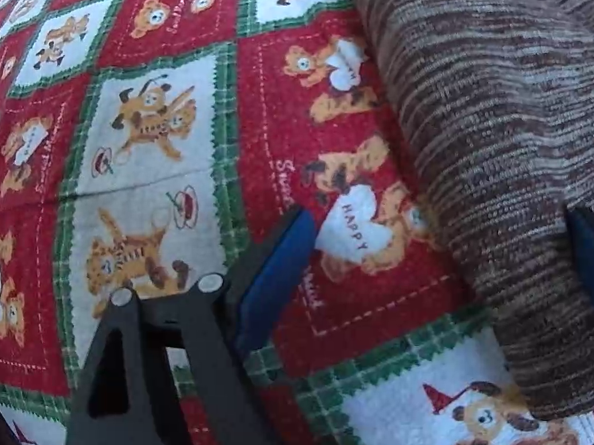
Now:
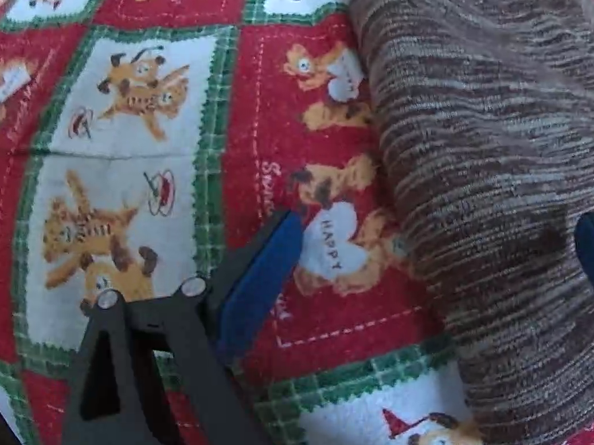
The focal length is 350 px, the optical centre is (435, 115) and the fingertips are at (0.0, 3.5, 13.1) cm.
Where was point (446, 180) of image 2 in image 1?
[470, 141]
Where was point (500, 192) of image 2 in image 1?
[526, 151]
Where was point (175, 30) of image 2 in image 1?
[175, 57]
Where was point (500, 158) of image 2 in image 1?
[522, 115]
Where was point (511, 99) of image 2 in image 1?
[525, 50]
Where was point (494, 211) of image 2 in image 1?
[520, 172]
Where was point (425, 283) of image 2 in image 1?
[451, 249]
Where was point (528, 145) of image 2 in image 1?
[546, 99]
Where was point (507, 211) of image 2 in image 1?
[532, 171]
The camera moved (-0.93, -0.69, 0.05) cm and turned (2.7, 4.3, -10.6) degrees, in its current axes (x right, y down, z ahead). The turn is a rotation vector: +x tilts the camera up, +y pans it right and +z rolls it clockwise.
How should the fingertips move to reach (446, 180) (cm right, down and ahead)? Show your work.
Same point in image 1: (470, 141)
Lens distortion: small
Corrected for the turn = (470, 141) rotated by (-2.7, -4.3, 10.6) degrees = (437, 161)
Disparity in y = 161 - 180 = -19 px
Pixels from centre = 161 - 115 = 46 px
Depth = (focal length * move down - pixels from centre * move ahead) / disparity = (350 * (-0.69) - 46 * 0.05) / (-19) = (-241.5 - 2.3) / (-19) = -243.8 / (-19) = 12.8 cm
Right of the camera = (x - centre x) * depth / focal length = (446 - 435) * 12.8 / 350 = 0.4 cm
Down from the camera = (y - centre y) * depth / focal length = (180 - 115) * 12.8 / 350 = 2.4 cm
Offset = (right, down, depth) - fingertips = (0.4, 2.4, 12.8) - (0.0, 3.5, 13.1) = (0.4, -1.1, -0.3) cm
Between the fingers? maybe
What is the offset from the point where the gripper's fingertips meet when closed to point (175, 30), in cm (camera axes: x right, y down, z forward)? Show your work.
Same point in image 1: (175, 57)
Lens distortion: too large to triangulate
Depth by eye ≈ 14.5 cm
Right of the camera ≈ -14.0 cm
Down from the camera ≈ -4.6 cm
Offset = (right, down, depth) - fingertips = (-14.0, -4.6, 14.5) - (0.0, 3.5, 13.1) = (-14.0, -8.1, 1.4) cm
Between the fingers? no
